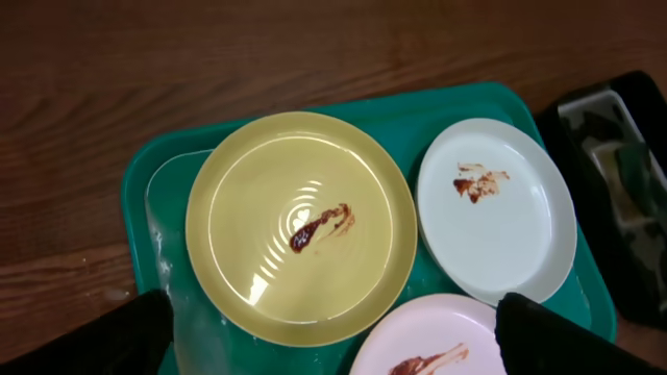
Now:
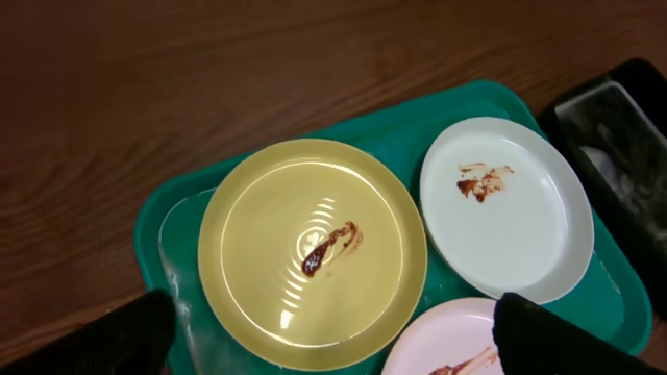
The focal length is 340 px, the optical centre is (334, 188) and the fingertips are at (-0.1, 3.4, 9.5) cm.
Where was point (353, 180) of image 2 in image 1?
[353, 162]
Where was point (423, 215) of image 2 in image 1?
[418, 207]
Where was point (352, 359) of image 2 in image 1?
[328, 339]
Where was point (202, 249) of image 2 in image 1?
[191, 212]
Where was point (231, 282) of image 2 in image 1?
[216, 249]
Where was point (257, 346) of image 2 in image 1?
[235, 314]
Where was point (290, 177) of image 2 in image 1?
[290, 149]
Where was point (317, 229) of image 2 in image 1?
[309, 206]
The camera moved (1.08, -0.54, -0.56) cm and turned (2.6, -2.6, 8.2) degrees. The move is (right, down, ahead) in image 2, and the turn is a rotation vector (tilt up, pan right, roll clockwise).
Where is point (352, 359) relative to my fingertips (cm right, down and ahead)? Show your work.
Match in image 1: (328, 339)
Lens distortion: small
Without the rotation = (328, 339) rotated by (-2.6, 2.6, -8.2) degrees = (367, 356)
Parallax in x = 367 − 352 = 15 px
Pixels from centre = 367 − 334 = 33 px
Depth = (focal length × move right − pixels from centre × move ahead) / parallax = (340 × 1.08 − 33 × (-0.56)) / 15 = (367.2 − (-18.48)) / 15 = 385.68 / 15 = 25.7 cm
Right of the camera ≈ 1.4 cm
Down from the camera ≈ 13.1 cm
Offset = (right, down, depth) − fingertips = (1.4, 13.1, 25.7) − (-0.1, 3.4, 9.5) = (1.5, 9.7, 16.2) cm
Is that point where the fingertips would close? no
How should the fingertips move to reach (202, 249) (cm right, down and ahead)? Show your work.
Match in image 1: (191, 212)
Lens distortion: small
Without the rotation = (191, 212) rotated by (-2.6, 2.6, -8.2) degrees = (214, 246)
Parallax in x = 214 − 202 = 12 px
Pixels from centre = 214 − 334 = -120 px
Depth = (focal length × move right − pixels from centre × move ahead) / parallax = (340 × 1.08 − (-120) × (-0.56)) / 12 = (367.2 − 67.2) / 12 = 300 / 12 = 25.0 cm
Right of the camera = (x − centre x) × depth / focal length = (202 − 334) × 25.0 / 340 = -9.7 cm
Down from the camera = (y − centre y) × depth / focal length = (249 − 188) × 25.0 / 340 = 4.5 cm
Offset = (right, down, depth) − fingertips = (-9.7, 4.5, 25.0) − (-0.1, 3.4, 9.5) = (-9.6, 1.1, 15.5) cm
Is that point where the fingertips would close? no
